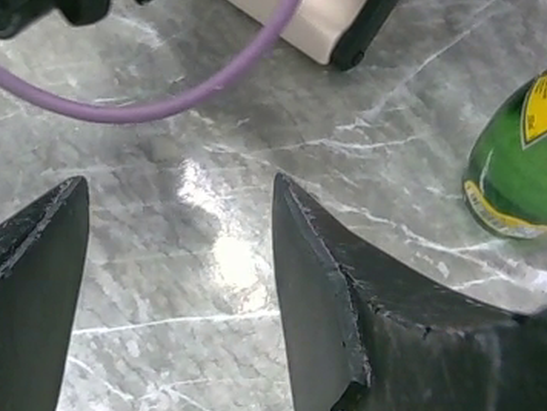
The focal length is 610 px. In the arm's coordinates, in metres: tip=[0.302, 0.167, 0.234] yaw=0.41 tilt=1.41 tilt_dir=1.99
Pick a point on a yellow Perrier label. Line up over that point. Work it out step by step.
Yellow Perrier label: pixel (541, 108)
Where the gripper would land: (222, 353)
Offset right in the image ~ 0.155 m
Offset up in the image ~ 0.085 m
Image right, in the arm's axes = (cos(yaw), sin(yaw)) = (cos(0.41), sin(0.41)) = (0.917, 0.399)
Image up, in the arm's axes = (-sin(yaw), cos(yaw)) = (-0.399, 0.917)
Move = offset right * image right + offset up * image up = 0.155 * (0.917, 0.399) + 0.085 * (-0.399, 0.917) = (0.108, 0.140) m
New position = tip + move = (0.302, 0.167) + (0.108, 0.140) = (0.410, 0.307) m
Distance to move = sqrt(0.108**2 + 0.140**2) = 0.177 m
Lined up before the move (within 0.02 m)? 0.177 >= 0.02, so no
